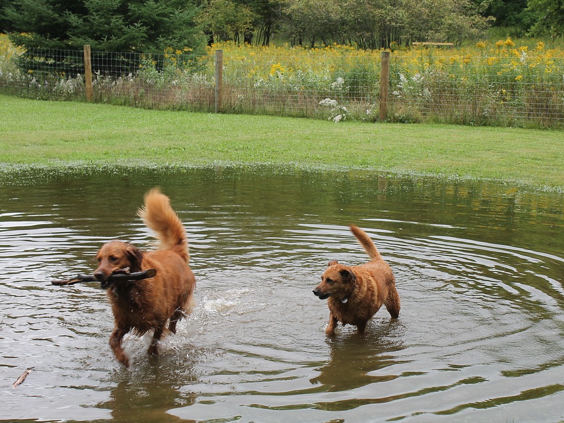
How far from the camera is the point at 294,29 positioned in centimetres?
4756

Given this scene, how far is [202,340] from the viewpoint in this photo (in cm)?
561

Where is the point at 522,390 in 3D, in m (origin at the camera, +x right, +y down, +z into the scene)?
(1.55, 1.15, 4.46)

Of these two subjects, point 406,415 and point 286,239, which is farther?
point 286,239

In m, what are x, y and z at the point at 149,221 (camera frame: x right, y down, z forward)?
(-1.15, 0.09, 6.13)

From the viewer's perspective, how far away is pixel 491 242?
8.44m

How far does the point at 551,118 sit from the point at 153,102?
41.4ft

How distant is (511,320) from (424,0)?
35369 millimetres

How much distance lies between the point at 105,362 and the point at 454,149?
11981 millimetres

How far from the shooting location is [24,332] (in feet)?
18.4

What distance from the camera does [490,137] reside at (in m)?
17.2

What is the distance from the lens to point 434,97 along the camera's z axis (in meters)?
20.8

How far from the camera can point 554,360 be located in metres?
4.97

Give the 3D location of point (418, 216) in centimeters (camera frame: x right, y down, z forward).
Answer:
(193, 7, 985)

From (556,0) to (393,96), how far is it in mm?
20486

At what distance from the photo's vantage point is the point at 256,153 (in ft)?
50.5

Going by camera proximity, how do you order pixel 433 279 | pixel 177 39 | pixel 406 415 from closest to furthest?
pixel 406 415 < pixel 433 279 < pixel 177 39

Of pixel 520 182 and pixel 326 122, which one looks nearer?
pixel 520 182

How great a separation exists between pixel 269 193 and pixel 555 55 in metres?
13.0

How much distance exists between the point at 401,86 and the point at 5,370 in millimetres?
17853

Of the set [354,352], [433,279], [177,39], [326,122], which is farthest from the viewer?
[177,39]

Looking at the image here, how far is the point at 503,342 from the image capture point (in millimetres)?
5404

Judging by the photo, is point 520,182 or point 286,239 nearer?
point 286,239
